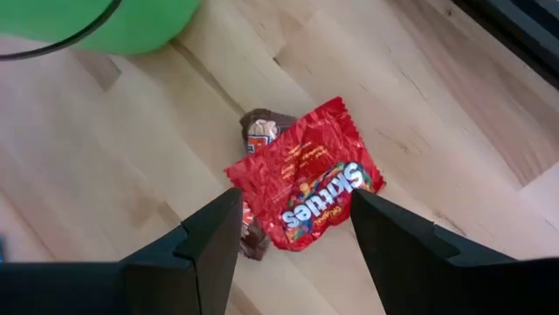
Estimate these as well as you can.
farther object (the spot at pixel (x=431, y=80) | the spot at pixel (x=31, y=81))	the spot at pixel (x=31, y=81)
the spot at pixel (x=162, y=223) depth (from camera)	0.22m
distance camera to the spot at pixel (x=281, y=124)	0.18m
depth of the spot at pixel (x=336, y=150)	0.17m
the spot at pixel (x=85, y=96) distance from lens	0.23m
